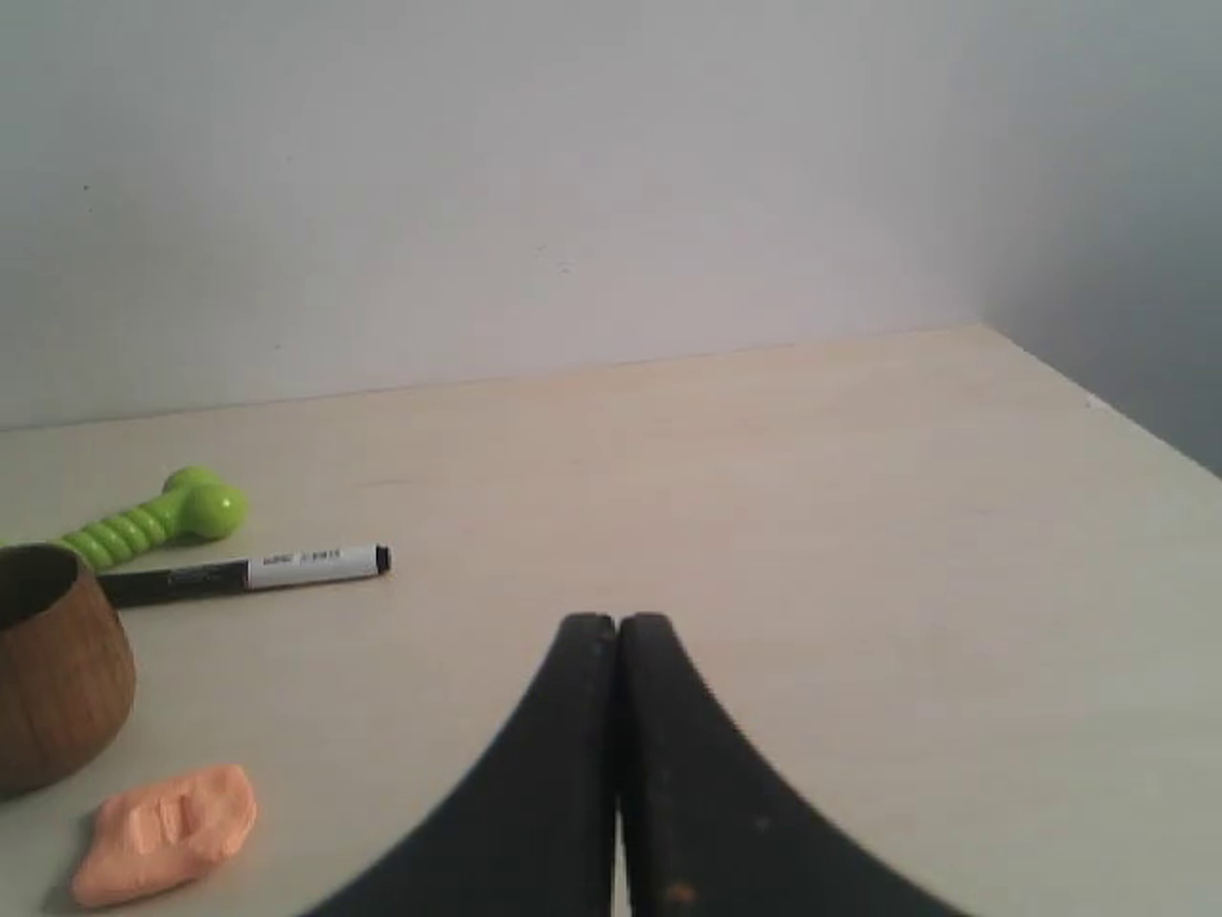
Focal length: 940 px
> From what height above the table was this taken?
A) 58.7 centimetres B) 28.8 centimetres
B
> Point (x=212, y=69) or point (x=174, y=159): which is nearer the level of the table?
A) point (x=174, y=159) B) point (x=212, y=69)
A
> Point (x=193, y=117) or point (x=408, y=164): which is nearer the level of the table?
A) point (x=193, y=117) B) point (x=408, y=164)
B
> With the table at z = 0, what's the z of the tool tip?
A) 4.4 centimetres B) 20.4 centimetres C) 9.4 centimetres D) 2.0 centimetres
B
